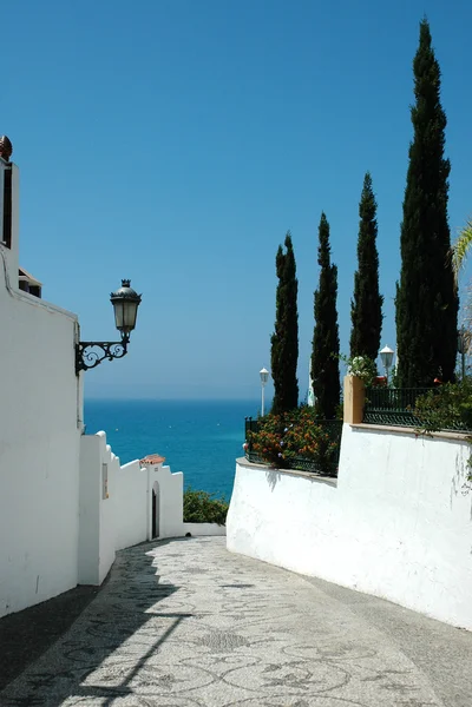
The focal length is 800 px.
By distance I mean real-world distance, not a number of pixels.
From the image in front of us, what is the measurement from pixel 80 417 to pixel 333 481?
16.0ft

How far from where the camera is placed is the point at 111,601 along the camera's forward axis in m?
10.9

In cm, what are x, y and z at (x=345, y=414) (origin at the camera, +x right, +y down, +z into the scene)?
(188, 105, 1386)

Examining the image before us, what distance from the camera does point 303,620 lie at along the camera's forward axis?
9.62 m

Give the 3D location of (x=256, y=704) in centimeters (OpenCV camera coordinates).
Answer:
(16, 266, 610)

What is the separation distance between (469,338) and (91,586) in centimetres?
731

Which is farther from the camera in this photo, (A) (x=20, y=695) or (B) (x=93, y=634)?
(B) (x=93, y=634)

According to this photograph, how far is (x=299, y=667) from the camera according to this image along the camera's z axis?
283 inches

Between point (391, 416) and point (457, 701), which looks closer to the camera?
point (457, 701)

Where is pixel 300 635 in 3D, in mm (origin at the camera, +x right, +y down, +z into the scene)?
(691, 3037, 8641)

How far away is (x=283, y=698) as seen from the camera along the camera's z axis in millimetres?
6258

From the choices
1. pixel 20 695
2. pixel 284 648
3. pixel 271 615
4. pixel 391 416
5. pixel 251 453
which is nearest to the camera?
pixel 20 695

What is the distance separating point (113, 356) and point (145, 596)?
11.3 feet

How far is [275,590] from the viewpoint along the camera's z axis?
12.3 m

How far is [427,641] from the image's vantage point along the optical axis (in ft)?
28.8

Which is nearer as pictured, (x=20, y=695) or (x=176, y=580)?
(x=20, y=695)

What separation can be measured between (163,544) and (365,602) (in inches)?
448

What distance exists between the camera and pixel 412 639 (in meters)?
8.85

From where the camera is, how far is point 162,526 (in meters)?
26.2

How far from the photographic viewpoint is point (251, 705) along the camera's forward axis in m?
6.07

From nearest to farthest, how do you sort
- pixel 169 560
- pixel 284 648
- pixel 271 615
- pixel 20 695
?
pixel 20 695 → pixel 284 648 → pixel 271 615 → pixel 169 560

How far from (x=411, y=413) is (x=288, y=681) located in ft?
18.6

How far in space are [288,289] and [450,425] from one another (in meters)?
12.5
